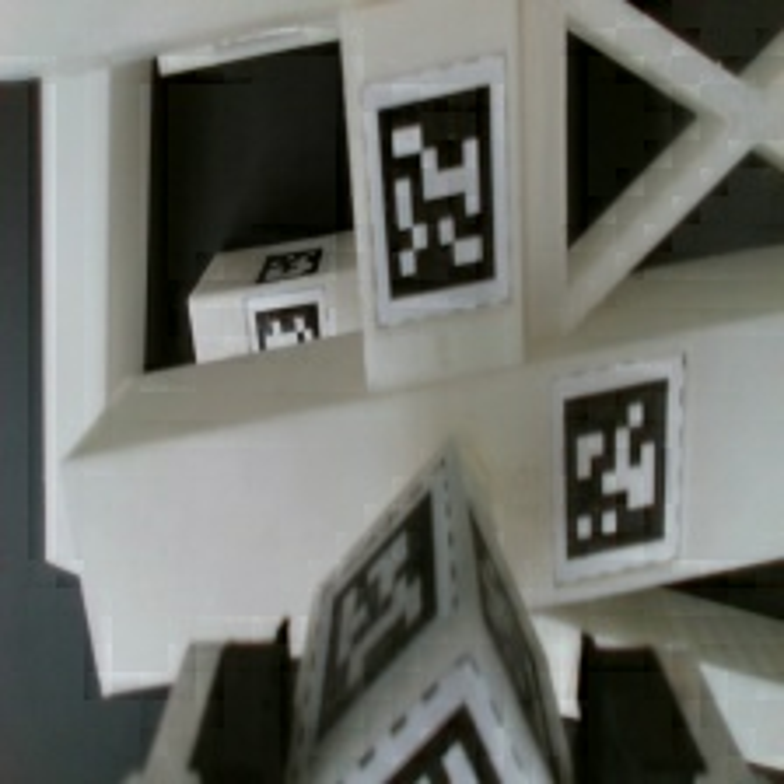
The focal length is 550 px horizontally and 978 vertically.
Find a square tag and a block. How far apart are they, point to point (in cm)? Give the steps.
Square tag: at (617, 432), depth ≈ 10.5 cm
Block: at (274, 299), depth ≈ 16.6 cm
Gap across the image ≈ 8.1 cm
Depth gap = 16.6 − 10.5 = 6.1 cm
Distance = √(gap across the image² + depth gap²) = √(8.1² + 6.1²) = 10.1 cm
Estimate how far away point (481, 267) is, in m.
0.10
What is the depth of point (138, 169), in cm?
17.2
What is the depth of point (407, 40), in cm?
9.4
